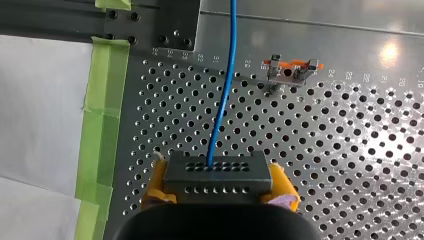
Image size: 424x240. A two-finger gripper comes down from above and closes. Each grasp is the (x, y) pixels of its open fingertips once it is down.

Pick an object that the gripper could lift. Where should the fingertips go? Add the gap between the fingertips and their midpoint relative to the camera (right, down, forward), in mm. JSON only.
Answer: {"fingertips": [[288, 92], [290, 48]], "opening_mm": 33, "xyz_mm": [58, -45, 231]}

